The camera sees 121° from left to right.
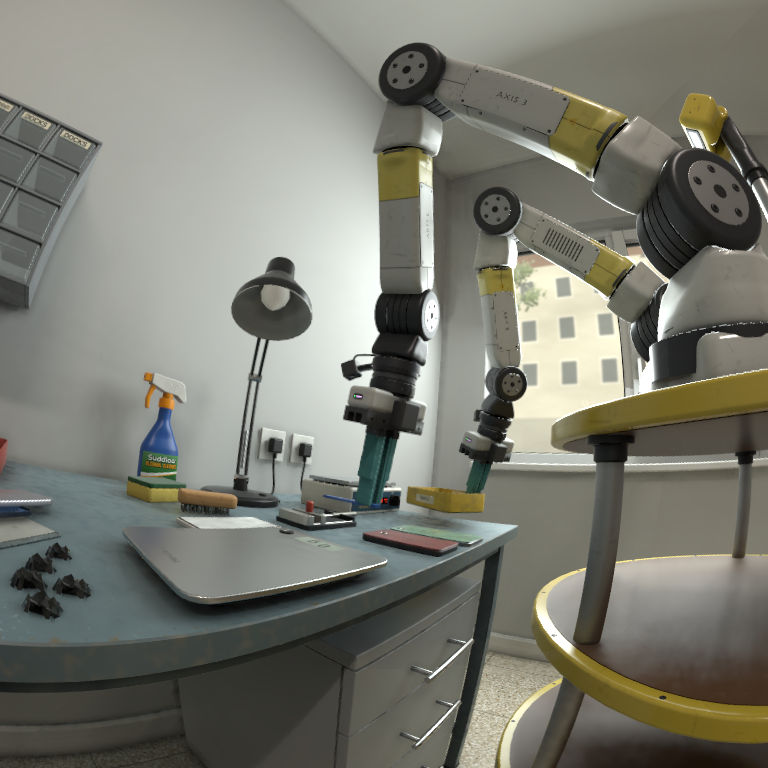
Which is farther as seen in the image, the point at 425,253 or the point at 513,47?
the point at 513,47

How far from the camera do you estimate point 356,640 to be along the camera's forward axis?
37.7 centimetres

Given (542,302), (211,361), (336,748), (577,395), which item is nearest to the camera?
(336,748)

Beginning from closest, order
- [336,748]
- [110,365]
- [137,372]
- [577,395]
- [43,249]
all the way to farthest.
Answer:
1. [336,748]
2. [43,249]
3. [110,365]
4. [137,372]
5. [577,395]

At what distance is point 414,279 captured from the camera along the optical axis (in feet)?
1.513

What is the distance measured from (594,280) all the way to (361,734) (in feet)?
2.616

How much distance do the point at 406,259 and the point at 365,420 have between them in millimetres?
215

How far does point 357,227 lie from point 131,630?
1367 millimetres

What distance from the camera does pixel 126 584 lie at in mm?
182

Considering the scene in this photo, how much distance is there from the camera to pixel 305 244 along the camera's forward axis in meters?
1.065

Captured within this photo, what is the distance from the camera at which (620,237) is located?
4.680ft

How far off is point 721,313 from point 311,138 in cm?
132.1

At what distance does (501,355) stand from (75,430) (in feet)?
2.821

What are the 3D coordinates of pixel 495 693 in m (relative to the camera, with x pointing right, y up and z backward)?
(0.399, -1.108, -0.920)

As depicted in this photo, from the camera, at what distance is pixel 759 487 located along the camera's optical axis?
32.00 inches

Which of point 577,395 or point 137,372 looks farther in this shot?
point 577,395

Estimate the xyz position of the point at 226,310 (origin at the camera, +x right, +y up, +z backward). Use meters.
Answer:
(-0.393, 0.184, -0.835)

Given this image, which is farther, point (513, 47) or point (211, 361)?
point (513, 47)

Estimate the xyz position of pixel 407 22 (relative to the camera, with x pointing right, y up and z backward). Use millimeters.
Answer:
(103, 1578, -1017)

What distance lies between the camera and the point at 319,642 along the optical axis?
1.202 ft

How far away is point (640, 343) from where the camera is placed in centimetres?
53.1

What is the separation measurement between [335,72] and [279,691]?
2.007 metres

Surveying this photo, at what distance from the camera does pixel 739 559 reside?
36.7 cm
